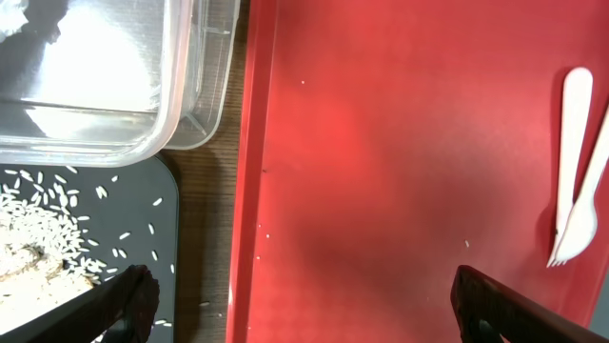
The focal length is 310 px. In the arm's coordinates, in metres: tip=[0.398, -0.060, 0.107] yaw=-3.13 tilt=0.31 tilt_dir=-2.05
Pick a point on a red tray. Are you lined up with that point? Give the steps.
Red tray: pixel (398, 152)
Spot straight below the gripper: (277, 191)
Offset right in the picture ~ 0.083 m
Offset up in the picture ~ 0.026 m
Picture right, in the arm's axes = (cos(yaw), sin(yaw)) = (cos(-3.13), sin(-3.13)) = (-1.000, -0.012)
Picture up, in the arm's axes = (-sin(yaw), cos(yaw)) = (0.012, -1.000)
Move = offset right * picture right + offset up * picture up = 0.083 * (-1.000, -0.012) + 0.026 * (0.012, -1.000) = (-0.083, -0.027) m
Goal = tip + move = (0.398, -0.060) + (-0.083, -0.027) = (0.315, -0.087) m
Length of the move = sqrt((-0.083)**2 + (-0.027)**2) = 0.087 m
Lined up (within 0.02 m)? 0.087 >= 0.02, so no
